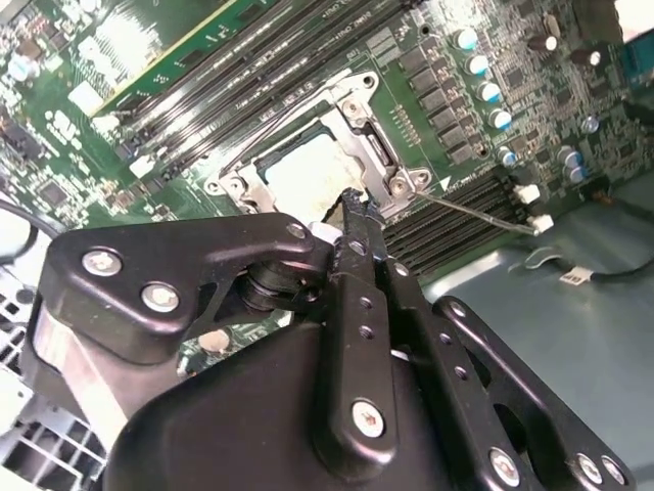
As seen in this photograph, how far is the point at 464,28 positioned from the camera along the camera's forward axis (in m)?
0.177

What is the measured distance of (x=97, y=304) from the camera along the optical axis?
0.209ft

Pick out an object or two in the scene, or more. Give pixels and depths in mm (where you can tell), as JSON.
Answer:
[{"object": "thin wire locking lever", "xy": [480, 213]}, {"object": "bright square", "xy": [304, 174], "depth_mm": 201}]

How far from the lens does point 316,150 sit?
196 mm

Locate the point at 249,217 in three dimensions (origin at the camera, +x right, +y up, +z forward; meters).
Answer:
(-0.020, 0.007, 0.107)

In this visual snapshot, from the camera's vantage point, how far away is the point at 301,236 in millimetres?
114

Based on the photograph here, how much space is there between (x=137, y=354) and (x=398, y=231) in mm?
175

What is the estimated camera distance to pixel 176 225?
0.089 metres

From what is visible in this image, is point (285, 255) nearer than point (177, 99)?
Yes

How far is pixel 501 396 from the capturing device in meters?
0.099

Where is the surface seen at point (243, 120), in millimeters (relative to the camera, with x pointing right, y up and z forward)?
(-39, 59, 193)

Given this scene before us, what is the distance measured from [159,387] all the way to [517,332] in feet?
0.561

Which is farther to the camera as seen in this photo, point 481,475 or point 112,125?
point 112,125

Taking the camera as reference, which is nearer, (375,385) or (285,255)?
(375,385)

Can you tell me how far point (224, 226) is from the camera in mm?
98

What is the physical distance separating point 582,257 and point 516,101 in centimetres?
8.2

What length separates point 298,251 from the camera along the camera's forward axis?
0.109 m

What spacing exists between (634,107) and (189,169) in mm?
216
